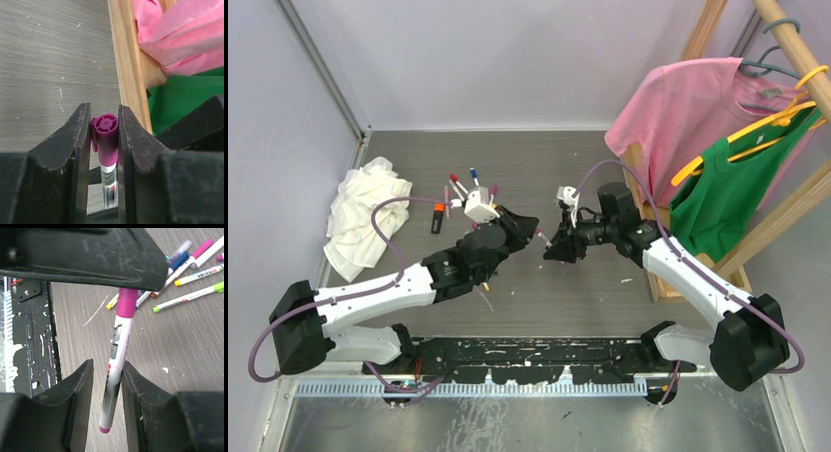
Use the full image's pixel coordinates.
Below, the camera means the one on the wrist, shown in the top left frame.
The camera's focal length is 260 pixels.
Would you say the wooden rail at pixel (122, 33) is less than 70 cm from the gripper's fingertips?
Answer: yes
